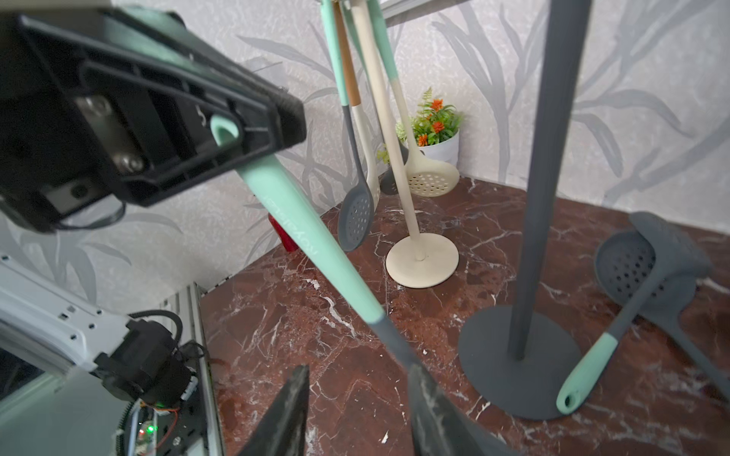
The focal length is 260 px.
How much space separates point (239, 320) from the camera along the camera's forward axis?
21.24 inches

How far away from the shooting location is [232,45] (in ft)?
1.934

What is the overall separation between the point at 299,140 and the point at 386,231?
51.6 cm

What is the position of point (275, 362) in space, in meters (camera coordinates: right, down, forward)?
(-0.137, 0.211, 0.436)

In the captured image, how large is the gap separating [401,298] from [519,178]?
0.411m

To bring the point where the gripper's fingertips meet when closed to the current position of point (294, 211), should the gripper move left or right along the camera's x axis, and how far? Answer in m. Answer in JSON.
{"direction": "left", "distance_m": 0.027}

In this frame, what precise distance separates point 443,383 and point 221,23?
2.543 ft

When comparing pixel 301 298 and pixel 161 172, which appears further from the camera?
pixel 301 298

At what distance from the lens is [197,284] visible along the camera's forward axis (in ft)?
2.332

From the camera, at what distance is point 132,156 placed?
4.13 inches

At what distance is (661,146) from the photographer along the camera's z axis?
1.317ft

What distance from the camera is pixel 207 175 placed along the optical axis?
4.05 inches

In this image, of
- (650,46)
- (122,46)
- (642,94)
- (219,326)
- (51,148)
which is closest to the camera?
(122,46)

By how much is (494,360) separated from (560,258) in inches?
8.29

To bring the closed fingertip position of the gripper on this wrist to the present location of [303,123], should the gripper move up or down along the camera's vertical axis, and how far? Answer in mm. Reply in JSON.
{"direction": "up", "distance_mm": 89}

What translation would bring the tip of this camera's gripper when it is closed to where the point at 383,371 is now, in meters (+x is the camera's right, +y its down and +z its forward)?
(0.038, 0.141, 0.276)

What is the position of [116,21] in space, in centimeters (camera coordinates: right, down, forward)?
(-9.0, -7.3, 9.6)

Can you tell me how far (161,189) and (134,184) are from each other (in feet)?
0.038

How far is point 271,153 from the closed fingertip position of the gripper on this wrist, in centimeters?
8.2

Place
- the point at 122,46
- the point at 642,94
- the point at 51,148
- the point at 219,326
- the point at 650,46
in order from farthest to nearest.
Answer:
the point at 219,326 → the point at 642,94 → the point at 650,46 → the point at 51,148 → the point at 122,46

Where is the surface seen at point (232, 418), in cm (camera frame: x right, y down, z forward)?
(-18.7, 26.6, 38.6)

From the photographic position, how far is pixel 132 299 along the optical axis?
636 millimetres

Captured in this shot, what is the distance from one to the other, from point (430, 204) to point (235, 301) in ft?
1.674

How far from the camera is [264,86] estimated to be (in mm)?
94

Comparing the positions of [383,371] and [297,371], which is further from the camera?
[383,371]

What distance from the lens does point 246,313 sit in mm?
548

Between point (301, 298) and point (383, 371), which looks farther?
point (301, 298)
